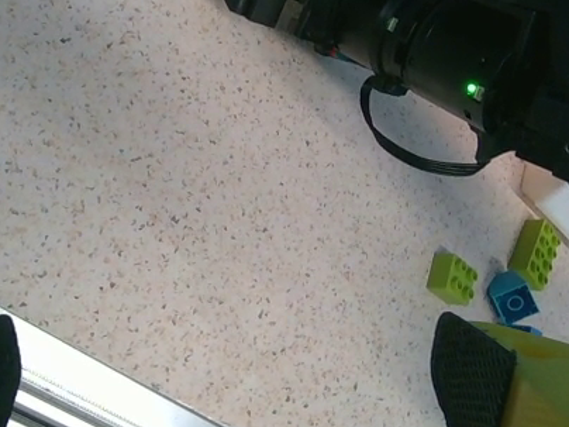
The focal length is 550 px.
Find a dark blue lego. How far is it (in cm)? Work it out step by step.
Position in the image: (509, 293)
Opposite edges: (500, 274), (521, 318)
Size in pixels = √((521 − 500)² + (318 − 274)²) = 49 px
True size ≈ 4.1 cm
Distance = focal length × true size ÷ size in pixels = 550 × 4.1 ÷ 49 = 46.0 cm
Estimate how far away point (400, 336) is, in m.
0.419
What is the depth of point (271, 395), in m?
0.346
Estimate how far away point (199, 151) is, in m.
0.344
